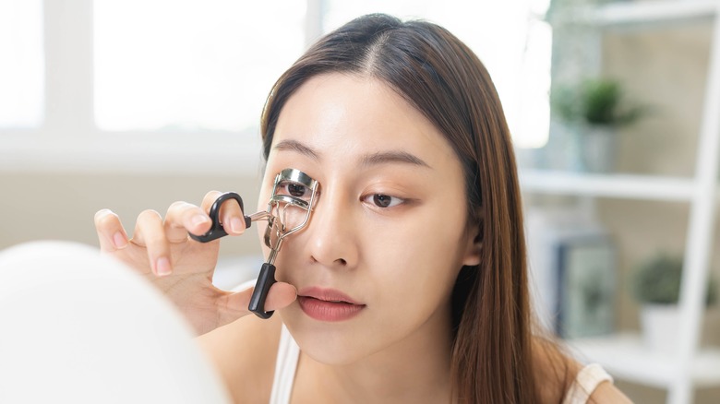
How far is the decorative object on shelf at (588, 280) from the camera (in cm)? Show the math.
Edges: (586, 235), (584, 337)
True span ≈ 32.7 cm
Span in pixels = √((586 - 584)² + (337 - 235)²) = 102 px
Focal length ≈ 750 px
Depth = focal length × true span / span in pixels = 750 × 32.7 / 102 = 240.4 cm
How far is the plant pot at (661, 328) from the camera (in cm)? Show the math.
Edges: (658, 304), (659, 351)
True span ≈ 13.8 cm
Span in pixels = √((659 - 658)² + (351 - 304)²) = 47 px
Depth = focal length × true span / span in pixels = 750 × 13.8 / 47 = 220.2 cm
